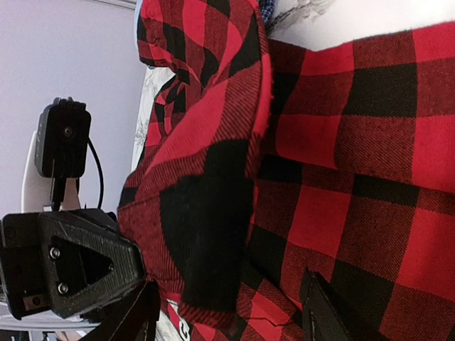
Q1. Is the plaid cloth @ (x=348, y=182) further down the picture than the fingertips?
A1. no

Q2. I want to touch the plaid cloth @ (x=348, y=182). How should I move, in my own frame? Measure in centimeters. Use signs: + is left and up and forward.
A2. (-7.3, 2.4, 5.1)

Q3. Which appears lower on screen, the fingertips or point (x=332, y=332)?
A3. point (x=332, y=332)

